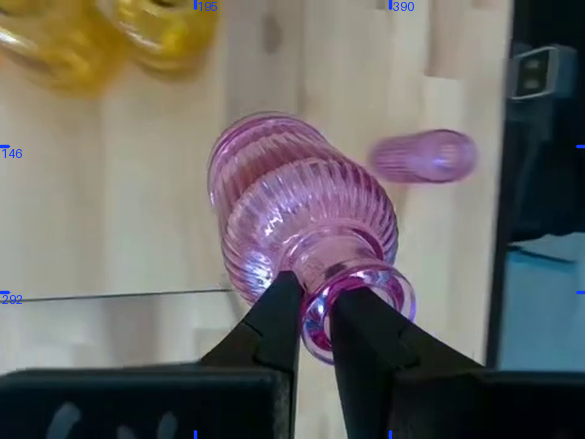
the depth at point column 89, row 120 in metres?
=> About 0.275 m
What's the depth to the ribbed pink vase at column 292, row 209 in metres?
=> About 0.114 m
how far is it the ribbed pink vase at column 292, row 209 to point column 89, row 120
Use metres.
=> About 0.226 m
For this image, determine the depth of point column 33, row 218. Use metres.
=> About 0.270 m
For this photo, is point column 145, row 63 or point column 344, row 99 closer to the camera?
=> Point column 145, row 63
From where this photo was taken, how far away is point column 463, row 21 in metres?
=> About 0.399 m
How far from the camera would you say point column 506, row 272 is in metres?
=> About 0.445 m
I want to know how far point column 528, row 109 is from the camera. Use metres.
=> About 0.398 m
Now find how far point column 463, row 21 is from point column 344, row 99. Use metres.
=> About 0.153 m
